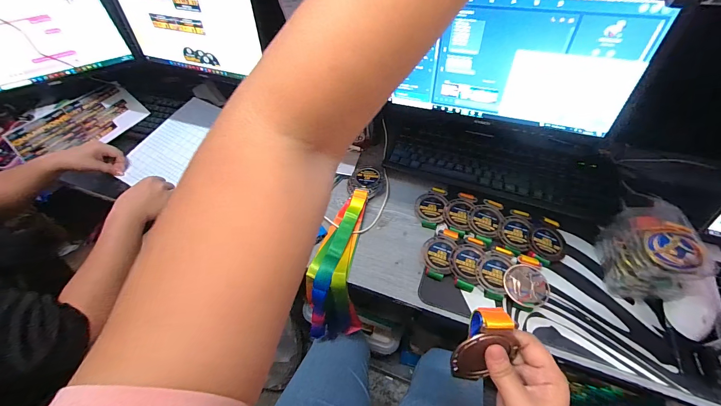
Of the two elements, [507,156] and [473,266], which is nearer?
[473,266]

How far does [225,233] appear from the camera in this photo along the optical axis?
152 mm

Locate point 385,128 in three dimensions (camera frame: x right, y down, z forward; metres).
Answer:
(0.056, -0.167, 0.687)

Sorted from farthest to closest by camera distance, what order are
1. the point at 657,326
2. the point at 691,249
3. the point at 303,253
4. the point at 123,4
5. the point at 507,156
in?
the point at 123,4
the point at 507,156
the point at 657,326
the point at 691,249
the point at 303,253

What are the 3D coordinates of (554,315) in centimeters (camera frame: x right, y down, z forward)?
(28.9, 16.8, 45.7)

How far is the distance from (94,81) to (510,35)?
1057 millimetres

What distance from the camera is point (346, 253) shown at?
54.1 centimetres

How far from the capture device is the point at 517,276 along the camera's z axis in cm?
48.0

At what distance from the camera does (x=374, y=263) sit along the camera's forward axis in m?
0.54

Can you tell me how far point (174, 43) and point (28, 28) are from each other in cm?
37.2

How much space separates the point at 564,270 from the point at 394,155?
369 mm

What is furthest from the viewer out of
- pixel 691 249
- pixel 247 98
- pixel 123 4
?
pixel 123 4

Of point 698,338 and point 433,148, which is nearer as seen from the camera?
point 698,338

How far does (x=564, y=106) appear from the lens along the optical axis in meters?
0.54

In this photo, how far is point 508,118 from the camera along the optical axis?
588 millimetres

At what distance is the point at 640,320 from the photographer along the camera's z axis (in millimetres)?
450

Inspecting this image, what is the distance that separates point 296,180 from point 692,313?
575 mm

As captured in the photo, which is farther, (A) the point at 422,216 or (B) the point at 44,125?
(B) the point at 44,125

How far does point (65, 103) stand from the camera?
91.0 cm

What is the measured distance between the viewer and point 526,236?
52.3 centimetres

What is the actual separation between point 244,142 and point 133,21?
982mm

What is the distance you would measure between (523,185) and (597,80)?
201 millimetres

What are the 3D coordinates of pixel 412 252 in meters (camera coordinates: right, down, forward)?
(0.093, 0.088, 0.546)
